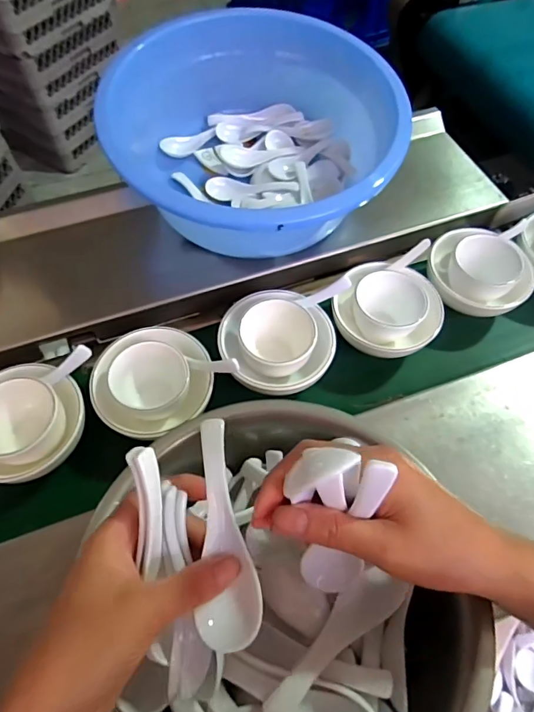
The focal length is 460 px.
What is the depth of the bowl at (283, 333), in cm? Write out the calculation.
Edges: (239, 338), (317, 338)
Real size ≈ 8.4 cm
Apparent size = 317 − 239 = 78 px
Depth = focal length × real size / apparent size = 460 × 8.4 / 78 = 49.5 cm
